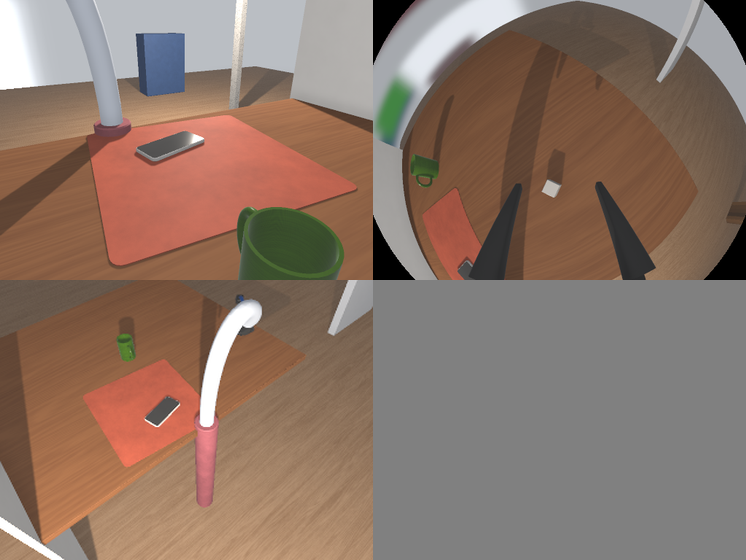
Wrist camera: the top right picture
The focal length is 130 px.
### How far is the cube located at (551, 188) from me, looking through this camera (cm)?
Looking through the camera, the cube located at (551, 188) is about 19.6 cm away.

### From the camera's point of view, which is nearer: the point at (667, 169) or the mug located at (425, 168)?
The point at (667, 169) and the mug located at (425, 168) differ in depth, and the closer of them is the point at (667, 169).

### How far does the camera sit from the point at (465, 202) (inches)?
The point at (465, 202) appears at a camera distance of 9.1 in.

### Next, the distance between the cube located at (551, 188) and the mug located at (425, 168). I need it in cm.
Taking depth into account, the cube located at (551, 188) and the mug located at (425, 168) are 41.0 cm apart.

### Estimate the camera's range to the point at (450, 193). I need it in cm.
The estimated depth of the point at (450, 193) from the camera is 24.4 cm.

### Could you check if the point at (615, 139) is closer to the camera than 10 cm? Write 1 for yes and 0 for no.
0

